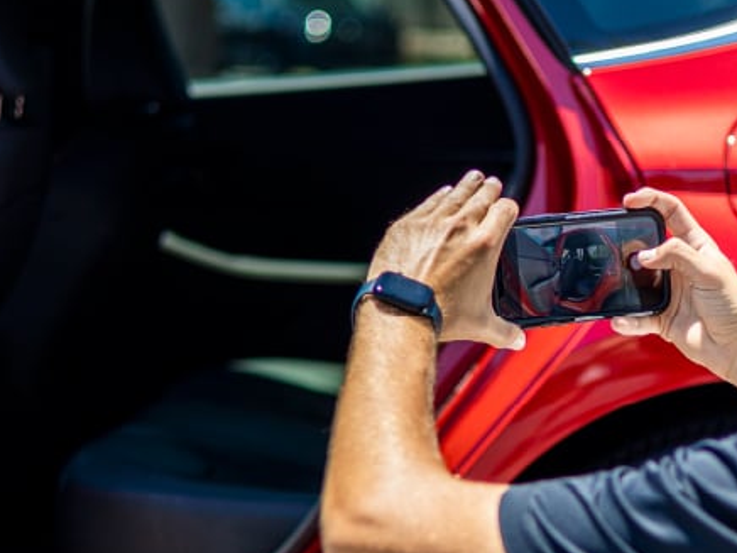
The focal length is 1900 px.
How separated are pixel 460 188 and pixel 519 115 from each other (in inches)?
36.9

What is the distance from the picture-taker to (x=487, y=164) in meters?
4.09

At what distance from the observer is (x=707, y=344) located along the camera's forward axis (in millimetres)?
1753

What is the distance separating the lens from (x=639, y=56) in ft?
7.93

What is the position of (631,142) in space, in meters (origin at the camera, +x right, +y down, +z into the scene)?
(0.33, -0.17, 2.37)

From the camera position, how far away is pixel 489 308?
5.39ft

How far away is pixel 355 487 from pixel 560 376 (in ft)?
3.40

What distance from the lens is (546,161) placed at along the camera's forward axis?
95.7 inches

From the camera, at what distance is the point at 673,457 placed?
4.23 feet

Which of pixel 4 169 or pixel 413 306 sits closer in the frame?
pixel 413 306

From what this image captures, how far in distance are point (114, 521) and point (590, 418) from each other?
101 centimetres

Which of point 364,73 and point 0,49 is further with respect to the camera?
point 364,73

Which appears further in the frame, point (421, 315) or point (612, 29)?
point (612, 29)

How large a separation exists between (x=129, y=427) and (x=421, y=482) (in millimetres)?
2238

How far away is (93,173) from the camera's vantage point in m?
3.64

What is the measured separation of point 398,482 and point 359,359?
142 mm

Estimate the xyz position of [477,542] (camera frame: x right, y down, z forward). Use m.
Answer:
(0.07, 0.18, 1.30)

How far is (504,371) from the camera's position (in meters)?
2.37

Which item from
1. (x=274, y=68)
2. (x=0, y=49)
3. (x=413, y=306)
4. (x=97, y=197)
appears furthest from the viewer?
(x=274, y=68)

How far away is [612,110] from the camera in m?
2.38

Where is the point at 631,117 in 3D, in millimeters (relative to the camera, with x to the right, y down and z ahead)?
(330, -200, 2379)

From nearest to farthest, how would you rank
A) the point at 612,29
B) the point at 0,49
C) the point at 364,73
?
the point at 612,29 < the point at 0,49 < the point at 364,73

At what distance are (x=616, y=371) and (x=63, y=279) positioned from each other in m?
1.43
